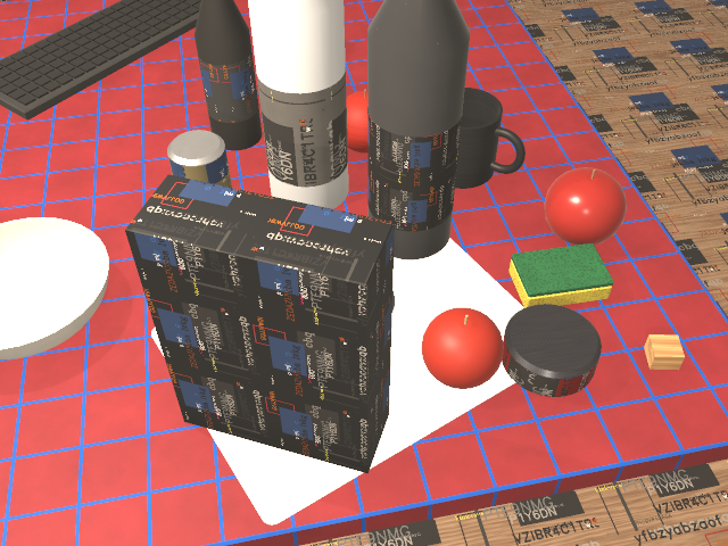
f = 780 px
**Question:** Can you tell me which is farther away, the bowl located at x=15, y=288 or the keyboard located at x=82, y=54?
**Answer:** The keyboard

**Question:** Compare the depth of the spot at x=355, y=253 and the block located at x=663, y=352. Which is farther?
**Answer:** The block located at x=663, y=352

**Question:** Depth check: which is nearer the camera, the spot at x=577, y=201 or the box located at x=271, y=316?
**Answer:** The box located at x=271, y=316

**Question:** Not the pixel distance, the real one: how far is the spot at x=120, y=415 from the box located at x=271, y=316?
**Answer:** Approximately 23.2 centimeters

**Question:** What's the camera's distance to the spot at x=488, y=57?
**Answer:** Approximately 108.0 centimeters

